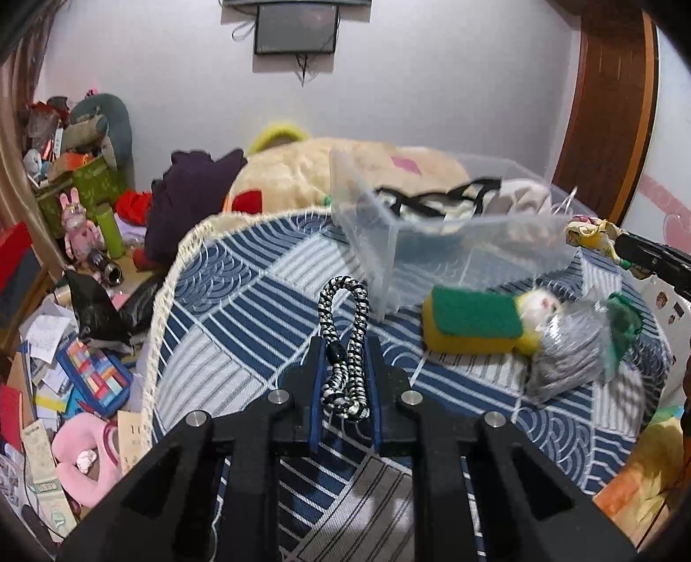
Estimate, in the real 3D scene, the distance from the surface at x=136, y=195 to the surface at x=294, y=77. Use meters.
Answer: 0.96m
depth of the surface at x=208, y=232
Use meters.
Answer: 0.28m
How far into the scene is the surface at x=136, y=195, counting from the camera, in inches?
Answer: 28in
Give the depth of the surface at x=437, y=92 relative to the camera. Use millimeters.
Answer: 1262mm
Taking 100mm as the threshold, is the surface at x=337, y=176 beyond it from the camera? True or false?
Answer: true
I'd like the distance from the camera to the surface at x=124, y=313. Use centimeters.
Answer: 43cm
